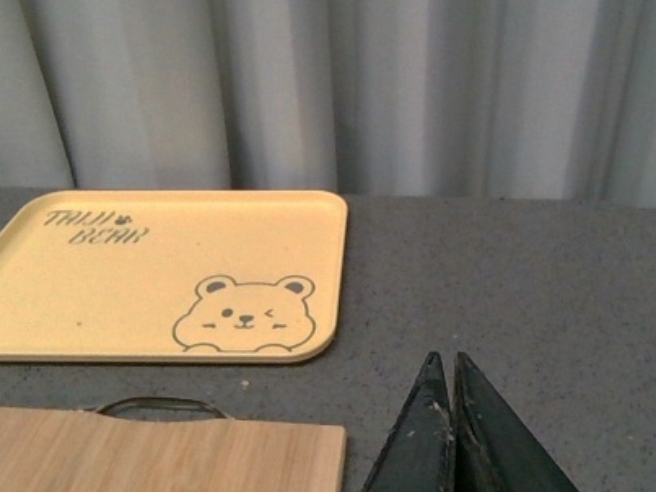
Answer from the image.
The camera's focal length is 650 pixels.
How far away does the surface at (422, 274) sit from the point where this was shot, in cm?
Estimated at 55.3 centimeters.
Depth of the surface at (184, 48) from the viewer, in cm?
Maybe 59.8 centimeters.
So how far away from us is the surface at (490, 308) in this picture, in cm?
Close to 50.9 centimeters.
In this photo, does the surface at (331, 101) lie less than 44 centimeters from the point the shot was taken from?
No
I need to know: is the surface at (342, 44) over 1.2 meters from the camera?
No
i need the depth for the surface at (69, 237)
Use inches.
About 24.6 inches.
